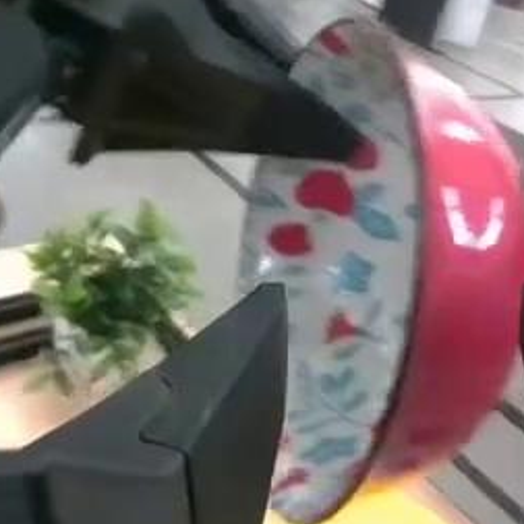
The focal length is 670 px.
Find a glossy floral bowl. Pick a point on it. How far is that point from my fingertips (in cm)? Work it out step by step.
Where the fingertips would meet: at (404, 305), depth ≈ 10.9 cm
Glossy floral bowl: at (390, 230), depth ≈ 21.5 cm
Ahead = object depth − fingertip depth = 21.5 − 10.9 = 10.6 cm
Right of the fingertips ≈ 0.6 cm
Down from the fingertips ≈ -0.6 cm
Total distance = √(ahead² + right² + down²) = √(10.6² + 0.6² + (-0.6)²) = 10.6 cm
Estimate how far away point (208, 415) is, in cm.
6.5
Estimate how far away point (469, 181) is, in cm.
15.8
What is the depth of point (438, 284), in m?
0.147
